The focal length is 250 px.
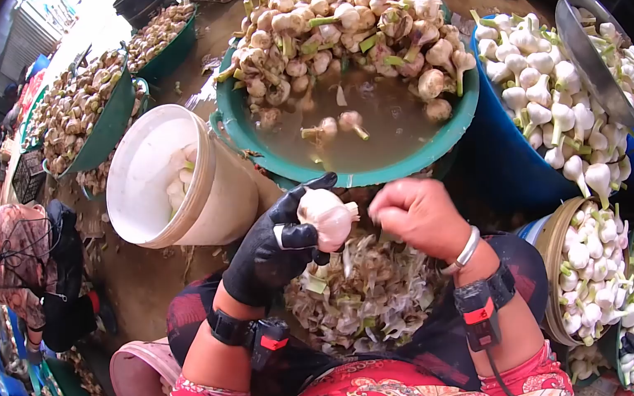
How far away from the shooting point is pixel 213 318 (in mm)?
254

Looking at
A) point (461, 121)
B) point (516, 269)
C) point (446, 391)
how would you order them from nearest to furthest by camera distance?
point (446, 391), point (516, 269), point (461, 121)

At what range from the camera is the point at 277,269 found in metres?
0.266

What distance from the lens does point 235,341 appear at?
0.245m

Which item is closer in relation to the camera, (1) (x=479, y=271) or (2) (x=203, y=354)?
(1) (x=479, y=271)

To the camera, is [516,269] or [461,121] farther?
[461,121]

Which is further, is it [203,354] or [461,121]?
[461,121]

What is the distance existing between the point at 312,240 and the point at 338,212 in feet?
0.122

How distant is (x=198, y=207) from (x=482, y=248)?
17.97 inches

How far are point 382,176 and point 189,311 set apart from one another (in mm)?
354

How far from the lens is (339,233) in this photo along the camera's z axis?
0.241 metres

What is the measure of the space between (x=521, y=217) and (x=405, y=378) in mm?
618

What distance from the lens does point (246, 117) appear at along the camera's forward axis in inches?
19.50

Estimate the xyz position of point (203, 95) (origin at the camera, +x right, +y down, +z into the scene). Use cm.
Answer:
(-48.3, -43.0, 92.9)

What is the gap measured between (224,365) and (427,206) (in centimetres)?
28.3

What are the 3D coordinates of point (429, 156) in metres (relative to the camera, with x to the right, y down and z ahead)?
(0.181, -0.069, 0.378)

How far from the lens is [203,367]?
22.6 cm

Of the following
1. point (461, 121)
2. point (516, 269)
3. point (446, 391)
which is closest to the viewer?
point (446, 391)

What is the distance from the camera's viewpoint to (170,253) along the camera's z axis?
787mm

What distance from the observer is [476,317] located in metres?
0.168

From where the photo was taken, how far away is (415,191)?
0.240 m

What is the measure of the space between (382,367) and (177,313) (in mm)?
299

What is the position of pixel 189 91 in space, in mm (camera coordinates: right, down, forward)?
(-565, -463, 938)
